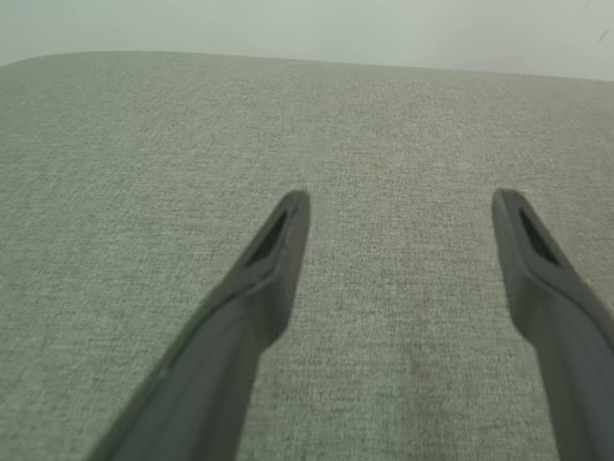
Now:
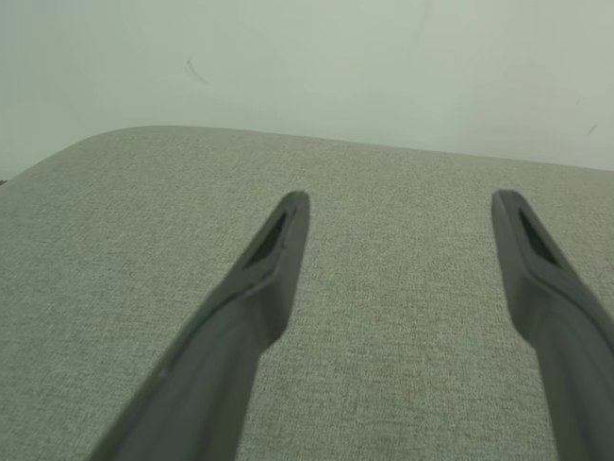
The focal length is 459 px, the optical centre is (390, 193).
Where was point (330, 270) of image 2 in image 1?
hidden
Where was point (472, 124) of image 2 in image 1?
[463, 34]
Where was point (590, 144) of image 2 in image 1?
[602, 52]
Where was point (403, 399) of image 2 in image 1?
[377, 437]
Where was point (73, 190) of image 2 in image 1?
out of view
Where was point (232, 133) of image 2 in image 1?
[160, 56]
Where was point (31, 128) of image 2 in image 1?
out of view
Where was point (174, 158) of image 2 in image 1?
[76, 90]
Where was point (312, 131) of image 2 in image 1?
[271, 52]
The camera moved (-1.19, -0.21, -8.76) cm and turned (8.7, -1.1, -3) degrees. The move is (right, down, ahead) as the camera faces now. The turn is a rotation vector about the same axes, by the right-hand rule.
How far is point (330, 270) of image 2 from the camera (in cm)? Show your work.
Same point in image 1: hidden, so can't triangulate
Estimated depth ≈ 28.2 cm
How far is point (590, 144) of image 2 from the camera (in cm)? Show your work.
Same point in image 1: (602, 52)
Lens distortion: small
Without the rotation = (602, 52) rotated by (-8.7, 1.1, 3) degrees = (611, 136)
Parallax in x = 611 - 590 = 21 px
Pixels from centre = 611 - 390 = 221 px
Depth = (focal length × move right - pixels from centre × move ahead) / parallax = (459 × (-1.19) - 221 × (-8.76)) / 21 = (-546.21 - (-1935.96)) / 21 = 1389.75 / 21 = 66.2 cm
